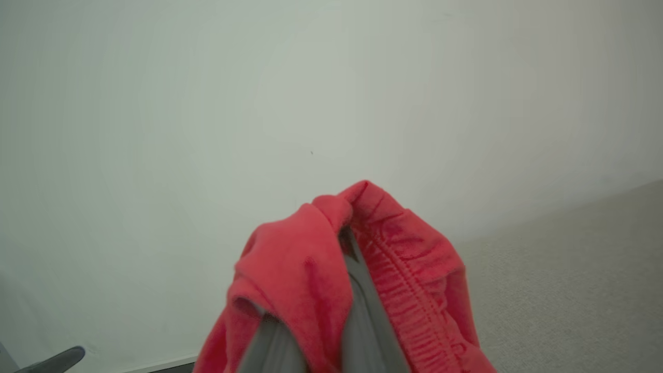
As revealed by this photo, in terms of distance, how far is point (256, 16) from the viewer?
1.954ft

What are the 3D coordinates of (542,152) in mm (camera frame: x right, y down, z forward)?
(599, -154, 694)

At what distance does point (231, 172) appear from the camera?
688 millimetres

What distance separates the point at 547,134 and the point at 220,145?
0.90 m

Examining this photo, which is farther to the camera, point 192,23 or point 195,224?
point 195,224

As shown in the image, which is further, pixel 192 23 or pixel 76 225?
pixel 76 225

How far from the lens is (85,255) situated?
72.7 cm

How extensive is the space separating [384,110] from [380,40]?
165 millimetres

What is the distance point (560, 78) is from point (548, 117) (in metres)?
0.10

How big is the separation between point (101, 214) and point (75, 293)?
0.30 meters

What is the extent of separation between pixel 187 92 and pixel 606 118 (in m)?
1.15

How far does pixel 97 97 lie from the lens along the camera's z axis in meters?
0.62

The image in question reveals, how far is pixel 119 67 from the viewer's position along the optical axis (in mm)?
609

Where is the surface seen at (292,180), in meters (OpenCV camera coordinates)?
(-0.103, -0.073, 0.698)

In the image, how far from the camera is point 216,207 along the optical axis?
0.71 m

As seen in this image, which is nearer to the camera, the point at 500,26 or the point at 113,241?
the point at 500,26

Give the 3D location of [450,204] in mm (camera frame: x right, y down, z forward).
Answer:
(348, -6, 730)

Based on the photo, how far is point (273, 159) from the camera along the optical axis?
2.241ft

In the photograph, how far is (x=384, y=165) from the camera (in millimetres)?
696

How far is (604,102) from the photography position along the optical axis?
0.66 meters

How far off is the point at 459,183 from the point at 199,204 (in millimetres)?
734
